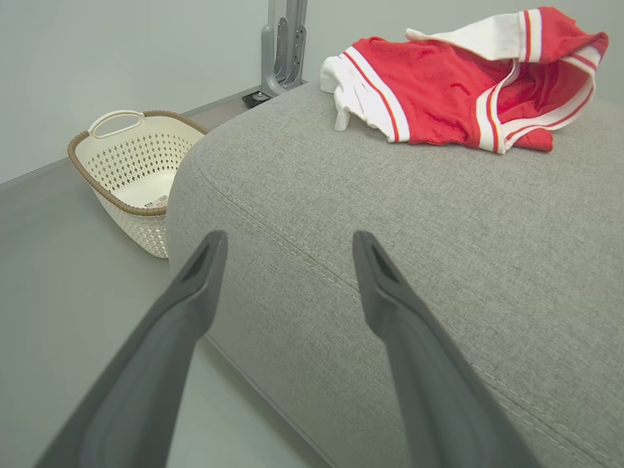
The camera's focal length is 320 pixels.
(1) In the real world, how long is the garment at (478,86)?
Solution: Estimated 21.5 centimetres.
